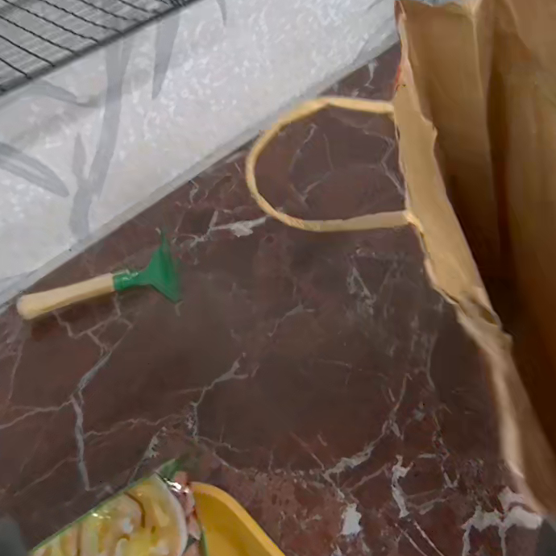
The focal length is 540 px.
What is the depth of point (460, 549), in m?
0.38
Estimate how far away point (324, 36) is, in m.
0.75
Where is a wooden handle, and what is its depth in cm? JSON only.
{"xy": [33, 304], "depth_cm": 50.6}
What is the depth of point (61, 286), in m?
0.55
